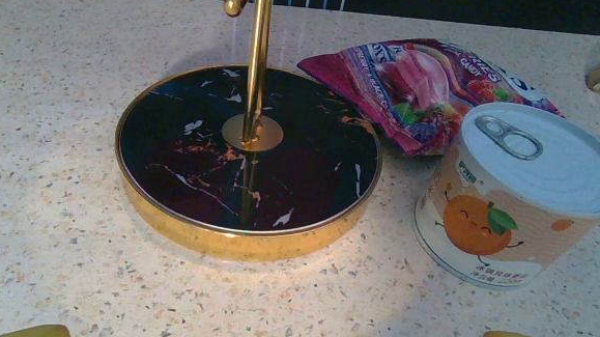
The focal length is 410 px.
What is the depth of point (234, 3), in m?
0.115
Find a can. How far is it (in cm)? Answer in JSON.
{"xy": [513, 209], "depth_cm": 17.0}
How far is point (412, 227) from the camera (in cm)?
22.9
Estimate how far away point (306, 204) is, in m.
0.203
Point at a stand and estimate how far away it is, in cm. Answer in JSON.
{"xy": [248, 152], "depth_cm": 22.6}
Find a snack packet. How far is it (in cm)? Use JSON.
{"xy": [423, 86], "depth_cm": 27.6}
